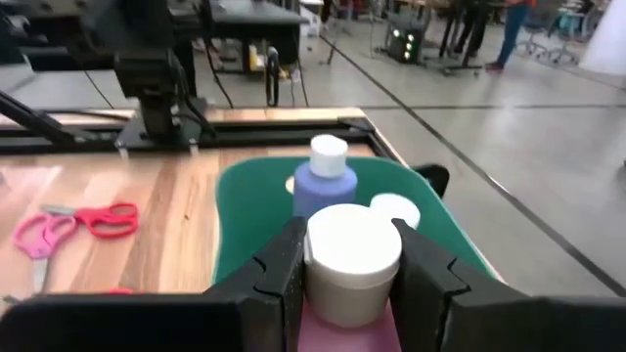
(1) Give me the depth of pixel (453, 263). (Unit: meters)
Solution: 0.07 m.
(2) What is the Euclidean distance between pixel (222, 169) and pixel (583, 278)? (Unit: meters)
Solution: About 1.81 m, straight-line.
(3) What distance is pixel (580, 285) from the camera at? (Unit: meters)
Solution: It's about 1.46 m away.
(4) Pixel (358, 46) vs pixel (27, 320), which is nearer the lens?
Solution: That would be pixel (27, 320).
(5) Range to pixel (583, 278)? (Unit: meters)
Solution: Close to 1.49 m.
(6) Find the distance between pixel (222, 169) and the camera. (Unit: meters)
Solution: About 0.49 m from the camera.
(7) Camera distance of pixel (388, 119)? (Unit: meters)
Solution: Maybe 2.85 m.
